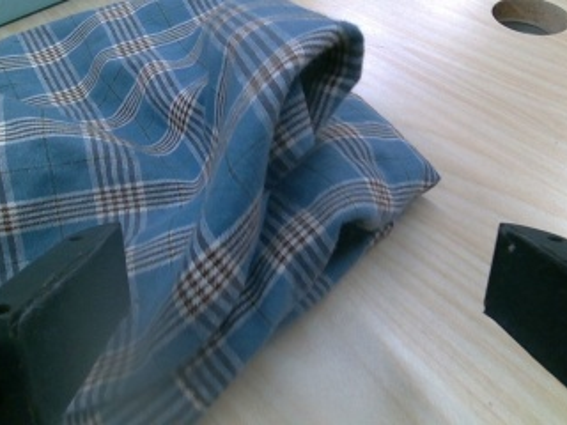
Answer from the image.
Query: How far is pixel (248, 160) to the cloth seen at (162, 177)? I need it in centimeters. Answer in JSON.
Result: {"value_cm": 6.9}
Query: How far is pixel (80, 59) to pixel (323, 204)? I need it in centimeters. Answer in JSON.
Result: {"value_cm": 16.0}
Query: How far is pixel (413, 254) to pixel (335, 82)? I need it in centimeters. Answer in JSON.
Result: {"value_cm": 8.4}
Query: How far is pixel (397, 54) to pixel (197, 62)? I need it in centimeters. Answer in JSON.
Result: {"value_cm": 13.9}
